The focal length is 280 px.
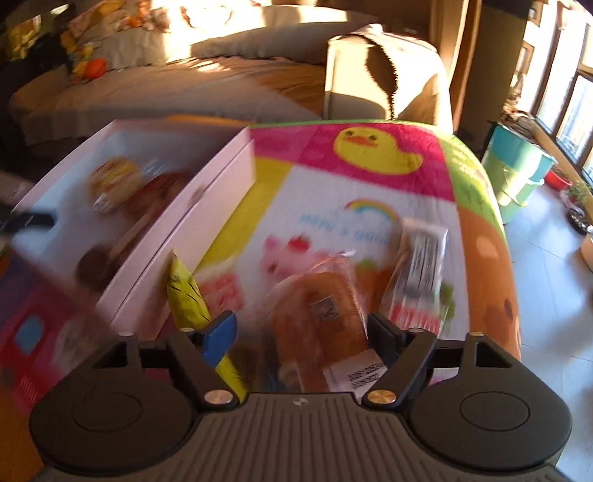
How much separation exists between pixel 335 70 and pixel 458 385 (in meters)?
0.624

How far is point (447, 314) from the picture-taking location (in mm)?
189

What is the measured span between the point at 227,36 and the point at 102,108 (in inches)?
25.92

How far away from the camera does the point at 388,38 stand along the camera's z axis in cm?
47.5

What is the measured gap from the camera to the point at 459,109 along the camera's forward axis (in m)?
0.781

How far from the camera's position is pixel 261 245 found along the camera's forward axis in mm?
231

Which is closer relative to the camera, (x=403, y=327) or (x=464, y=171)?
(x=403, y=327)

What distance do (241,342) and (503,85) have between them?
48.43 inches

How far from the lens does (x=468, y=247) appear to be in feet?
0.776

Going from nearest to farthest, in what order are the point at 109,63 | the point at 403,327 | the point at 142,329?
the point at 142,329
the point at 403,327
the point at 109,63

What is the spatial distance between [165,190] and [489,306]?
1.019 ft

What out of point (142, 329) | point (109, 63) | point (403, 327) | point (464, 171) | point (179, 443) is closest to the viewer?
point (179, 443)

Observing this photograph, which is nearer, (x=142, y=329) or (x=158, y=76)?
(x=142, y=329)

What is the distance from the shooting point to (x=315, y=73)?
0.840 meters

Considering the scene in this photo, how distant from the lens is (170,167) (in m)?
0.278

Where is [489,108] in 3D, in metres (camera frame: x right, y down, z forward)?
(0.768, -0.584, 0.818)

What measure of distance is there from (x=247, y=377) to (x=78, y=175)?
0.934ft

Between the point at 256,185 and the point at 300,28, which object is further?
the point at 300,28

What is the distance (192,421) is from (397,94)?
2.005ft

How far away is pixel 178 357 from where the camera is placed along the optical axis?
0.071 metres

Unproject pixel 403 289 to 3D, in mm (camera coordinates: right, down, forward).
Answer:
(78, 29, 199)

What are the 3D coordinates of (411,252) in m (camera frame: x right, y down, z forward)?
(0.093, 0.001, 0.221)

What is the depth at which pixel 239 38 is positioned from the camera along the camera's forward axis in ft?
3.185
